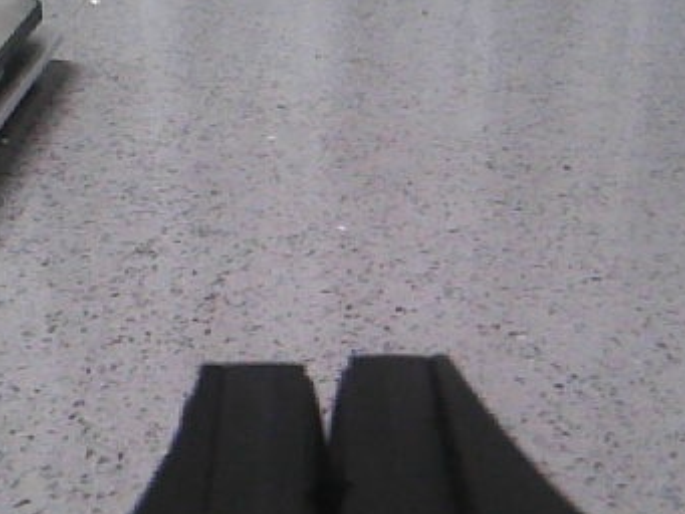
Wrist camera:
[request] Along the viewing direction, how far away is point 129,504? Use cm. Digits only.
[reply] 22.8
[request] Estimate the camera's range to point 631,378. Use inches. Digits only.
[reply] 10.8
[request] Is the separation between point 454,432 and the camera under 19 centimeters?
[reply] yes
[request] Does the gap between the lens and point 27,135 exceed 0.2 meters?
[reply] yes
